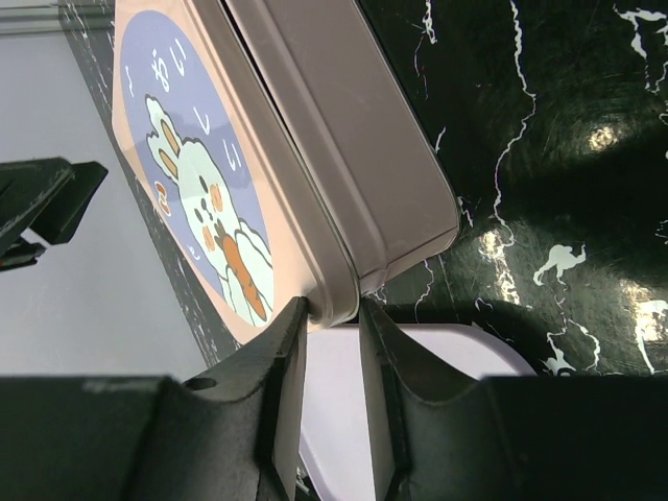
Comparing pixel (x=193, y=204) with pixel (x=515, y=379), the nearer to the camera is pixel (x=515, y=379).
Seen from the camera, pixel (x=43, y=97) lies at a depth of 634 millimeters.
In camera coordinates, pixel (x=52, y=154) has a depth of 640 millimeters.
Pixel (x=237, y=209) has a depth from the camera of 172 millimeters.
